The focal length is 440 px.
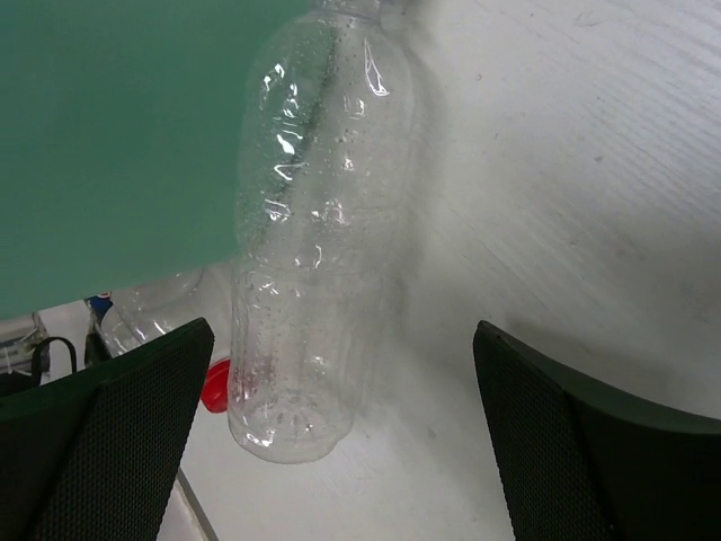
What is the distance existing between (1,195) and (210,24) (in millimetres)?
87

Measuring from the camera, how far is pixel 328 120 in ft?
0.64

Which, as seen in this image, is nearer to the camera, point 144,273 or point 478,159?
point 478,159

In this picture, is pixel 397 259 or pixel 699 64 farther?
pixel 397 259

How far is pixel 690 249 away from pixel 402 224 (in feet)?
0.33

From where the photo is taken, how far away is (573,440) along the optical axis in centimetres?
7.9

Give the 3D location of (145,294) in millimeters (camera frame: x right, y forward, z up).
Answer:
(-133, 271, -11)

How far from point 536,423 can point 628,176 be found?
80mm

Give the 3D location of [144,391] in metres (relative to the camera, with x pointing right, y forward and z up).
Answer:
(-0.051, 0.102, -0.027)

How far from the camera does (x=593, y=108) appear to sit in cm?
13.1

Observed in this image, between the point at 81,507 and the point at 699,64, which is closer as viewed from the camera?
the point at 81,507

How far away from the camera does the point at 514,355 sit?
110 millimetres

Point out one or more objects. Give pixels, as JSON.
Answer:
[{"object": "unlabelled bottle", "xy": [305, 227]}]

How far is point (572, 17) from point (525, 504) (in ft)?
0.45

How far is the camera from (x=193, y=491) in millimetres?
423

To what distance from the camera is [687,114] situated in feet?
0.38

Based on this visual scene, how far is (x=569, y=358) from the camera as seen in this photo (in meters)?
0.15

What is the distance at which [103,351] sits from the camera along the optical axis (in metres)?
0.51
